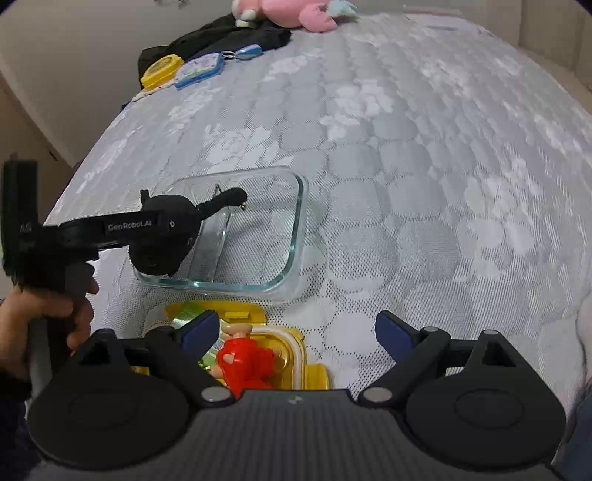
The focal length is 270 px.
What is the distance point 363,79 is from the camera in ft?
1.529

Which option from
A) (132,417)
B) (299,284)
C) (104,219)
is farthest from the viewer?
(299,284)

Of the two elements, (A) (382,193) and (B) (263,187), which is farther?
(B) (263,187)

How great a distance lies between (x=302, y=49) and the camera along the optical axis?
630 mm

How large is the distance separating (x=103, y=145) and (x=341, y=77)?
65.3 centimetres

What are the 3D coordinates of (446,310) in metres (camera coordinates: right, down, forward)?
(0.139, 0.057, 0.225)

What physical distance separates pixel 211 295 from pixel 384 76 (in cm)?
51.5

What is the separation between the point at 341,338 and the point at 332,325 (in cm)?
1.6

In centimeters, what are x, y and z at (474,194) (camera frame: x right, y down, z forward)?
(21.5, -6.7, 27.9)

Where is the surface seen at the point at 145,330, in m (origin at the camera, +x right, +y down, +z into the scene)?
(-0.178, 0.095, 0.282)

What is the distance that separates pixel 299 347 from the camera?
0.761ft

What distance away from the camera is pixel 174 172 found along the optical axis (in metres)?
0.423

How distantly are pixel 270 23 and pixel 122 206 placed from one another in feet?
2.854

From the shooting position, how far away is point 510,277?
22.0cm

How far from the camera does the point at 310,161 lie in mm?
362

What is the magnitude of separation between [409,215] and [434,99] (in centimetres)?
28.0

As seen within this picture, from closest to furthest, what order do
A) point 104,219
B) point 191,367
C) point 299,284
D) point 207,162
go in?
point 191,367
point 104,219
point 299,284
point 207,162

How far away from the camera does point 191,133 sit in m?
0.482

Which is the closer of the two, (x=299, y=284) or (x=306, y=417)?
(x=306, y=417)

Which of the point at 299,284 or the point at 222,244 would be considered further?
the point at 222,244

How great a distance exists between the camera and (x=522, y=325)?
7.64 inches

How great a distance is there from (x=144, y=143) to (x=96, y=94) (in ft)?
4.595

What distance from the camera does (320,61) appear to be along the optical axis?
21.66 inches
